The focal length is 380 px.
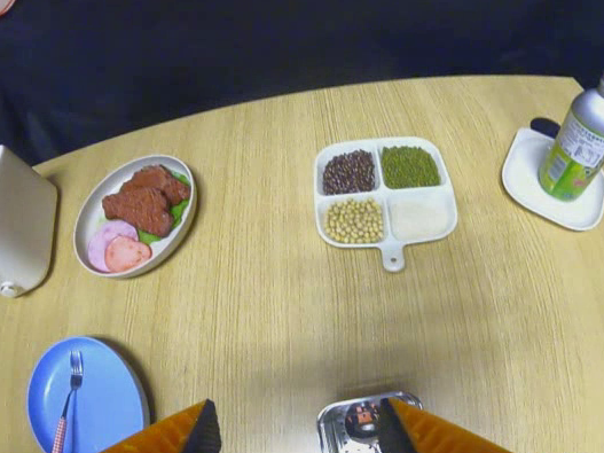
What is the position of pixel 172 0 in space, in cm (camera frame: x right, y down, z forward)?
(-19.8, -41.1, 46.0)

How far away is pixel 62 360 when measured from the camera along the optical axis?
38.4 cm

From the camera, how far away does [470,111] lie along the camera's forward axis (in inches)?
18.74

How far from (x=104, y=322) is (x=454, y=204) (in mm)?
453

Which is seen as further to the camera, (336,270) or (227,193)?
(227,193)

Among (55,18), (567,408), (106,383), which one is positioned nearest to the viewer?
(567,408)

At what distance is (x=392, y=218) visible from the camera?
0.40 meters

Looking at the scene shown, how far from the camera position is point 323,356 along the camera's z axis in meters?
0.35

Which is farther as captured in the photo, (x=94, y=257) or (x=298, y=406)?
(x=94, y=257)

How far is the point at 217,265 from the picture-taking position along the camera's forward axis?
16.90 inches

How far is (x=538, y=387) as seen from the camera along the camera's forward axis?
0.28m

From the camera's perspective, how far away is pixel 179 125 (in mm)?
604

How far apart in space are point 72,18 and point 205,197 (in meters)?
0.46

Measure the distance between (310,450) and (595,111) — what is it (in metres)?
0.46

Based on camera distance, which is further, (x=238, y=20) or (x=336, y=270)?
(x=238, y=20)

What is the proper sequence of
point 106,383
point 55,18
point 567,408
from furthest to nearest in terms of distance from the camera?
point 55,18 → point 106,383 → point 567,408

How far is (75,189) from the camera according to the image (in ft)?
1.90

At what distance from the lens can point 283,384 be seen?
0.34 meters

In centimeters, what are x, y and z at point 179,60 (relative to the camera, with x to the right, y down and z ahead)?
(-21.3, -34.0, 57.9)

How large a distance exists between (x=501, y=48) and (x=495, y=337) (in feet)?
1.75

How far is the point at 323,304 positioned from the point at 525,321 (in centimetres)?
21.0

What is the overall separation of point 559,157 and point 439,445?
14.50 inches

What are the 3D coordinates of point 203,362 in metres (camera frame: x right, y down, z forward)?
(-0.106, 0.166, 0.368)
